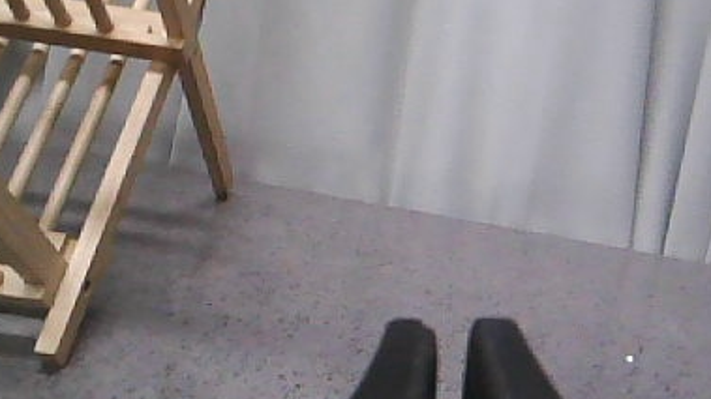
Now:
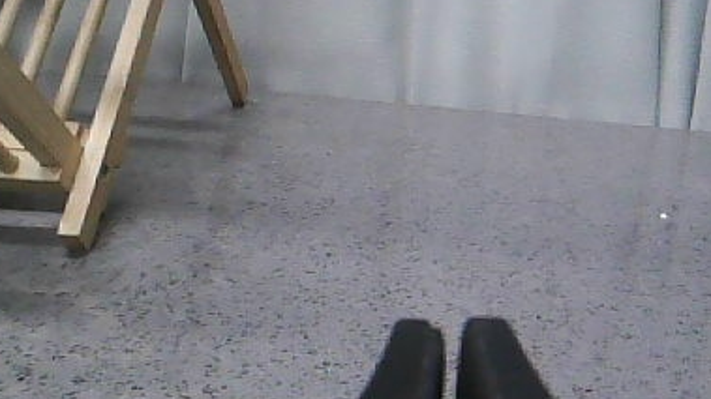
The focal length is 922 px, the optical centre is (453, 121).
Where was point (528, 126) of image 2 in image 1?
[505, 241]
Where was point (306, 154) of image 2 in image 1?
[285, 262]
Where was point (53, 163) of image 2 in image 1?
[36, 282]
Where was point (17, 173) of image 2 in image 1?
[1, 288]
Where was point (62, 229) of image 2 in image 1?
[40, 346]
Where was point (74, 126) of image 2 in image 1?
[59, 238]
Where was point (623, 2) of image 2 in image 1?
[606, 128]
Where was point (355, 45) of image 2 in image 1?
[343, 146]
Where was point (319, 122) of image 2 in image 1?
[301, 224]
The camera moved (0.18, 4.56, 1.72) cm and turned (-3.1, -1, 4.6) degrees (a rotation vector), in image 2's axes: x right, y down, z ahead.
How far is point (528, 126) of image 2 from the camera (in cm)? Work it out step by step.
Same point in image 1: (505, 241)
Lens distortion: small
Without the rotation = (505, 241) rotated by (3.1, 1, -4.6) degrees = (528, 186)
Disparity in y = 186 - 126 = 60 px
Pixels from centre = 186 - 121 = 65 px
Depth = (focal length * move down - pixels from centre * move ahead) / disparity = (922 * 4.56 - 65 * 1.72) / 60 = (4204.32 - 111.8) / 60 = 4092.52 / 60 = 68.2 cm
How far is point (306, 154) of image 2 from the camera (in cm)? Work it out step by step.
Same point in image 1: (285, 262)
Lens distortion: small
Without the rotation = (285, 262) rotated by (3.1, 1, -4.6) degrees = (312, 223)
Disparity in y = 223 - 154 = 69 px
Pixels from centre = 223 - 121 = 102 px
Depth = (focal length * move down - pixels from centre * move ahead) / disparity = (922 * 4.56 - 102 * 1.72) / 69 = (4204.32 - 175.44) / 69 = 4028.88 / 69 = 58.4 cm
